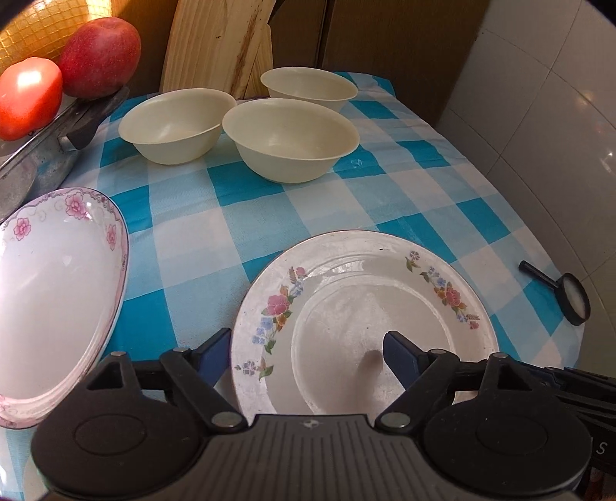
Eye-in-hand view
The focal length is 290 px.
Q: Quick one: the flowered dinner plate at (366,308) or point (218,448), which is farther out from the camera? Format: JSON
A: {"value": "flowered dinner plate at (366,308)"}
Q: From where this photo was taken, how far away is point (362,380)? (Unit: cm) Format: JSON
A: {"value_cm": 14.3}
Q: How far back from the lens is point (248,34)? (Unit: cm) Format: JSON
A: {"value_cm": 24.9}
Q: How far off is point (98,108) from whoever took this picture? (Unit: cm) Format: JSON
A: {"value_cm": 16.6}
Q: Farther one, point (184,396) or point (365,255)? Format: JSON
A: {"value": "point (365,255)"}
